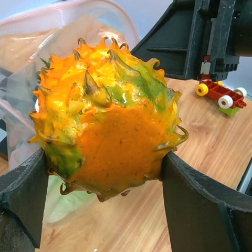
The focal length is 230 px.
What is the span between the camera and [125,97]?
0.11 m

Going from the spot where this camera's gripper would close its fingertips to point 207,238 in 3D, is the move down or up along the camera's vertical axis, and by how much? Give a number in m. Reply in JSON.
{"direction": "down", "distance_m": 0.021}

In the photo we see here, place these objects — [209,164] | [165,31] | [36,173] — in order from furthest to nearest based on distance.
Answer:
1. [209,164]
2. [165,31]
3. [36,173]

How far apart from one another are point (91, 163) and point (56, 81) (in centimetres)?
4.8

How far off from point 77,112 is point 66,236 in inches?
12.28

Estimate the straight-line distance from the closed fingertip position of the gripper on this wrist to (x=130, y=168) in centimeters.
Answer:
2.9

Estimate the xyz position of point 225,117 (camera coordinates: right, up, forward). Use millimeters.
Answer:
(226, 20, 531)

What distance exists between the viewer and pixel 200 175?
10.3 cm

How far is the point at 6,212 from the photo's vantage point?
7.6cm

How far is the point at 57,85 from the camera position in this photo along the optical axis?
0.12 metres

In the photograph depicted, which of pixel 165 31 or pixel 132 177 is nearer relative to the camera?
pixel 132 177

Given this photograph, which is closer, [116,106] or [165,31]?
[116,106]

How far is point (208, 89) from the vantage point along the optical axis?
0.54 metres

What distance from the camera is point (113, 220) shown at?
14.77 inches

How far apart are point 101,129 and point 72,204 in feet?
1.02

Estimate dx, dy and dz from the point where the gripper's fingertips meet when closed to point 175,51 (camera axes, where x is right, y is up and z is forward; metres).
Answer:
(0.055, 0.084, 0.052)

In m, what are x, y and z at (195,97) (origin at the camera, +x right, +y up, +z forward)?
(0.165, 0.068, 0.555)

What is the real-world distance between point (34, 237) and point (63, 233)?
28.0cm

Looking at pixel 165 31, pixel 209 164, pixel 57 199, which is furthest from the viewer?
pixel 209 164

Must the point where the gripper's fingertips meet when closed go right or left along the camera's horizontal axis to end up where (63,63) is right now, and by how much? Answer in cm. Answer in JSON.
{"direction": "left", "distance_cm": 2.4}

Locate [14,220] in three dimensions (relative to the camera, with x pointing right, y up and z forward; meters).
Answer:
(-0.043, -0.036, 0.083)

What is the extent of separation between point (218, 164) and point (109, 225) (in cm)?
24.5

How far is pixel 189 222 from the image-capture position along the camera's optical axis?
0.10 metres

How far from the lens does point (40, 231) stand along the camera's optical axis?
11.6cm

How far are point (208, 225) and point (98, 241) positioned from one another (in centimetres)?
31.8

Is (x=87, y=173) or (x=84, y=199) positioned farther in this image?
(x=84, y=199)

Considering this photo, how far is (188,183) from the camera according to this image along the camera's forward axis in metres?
0.10
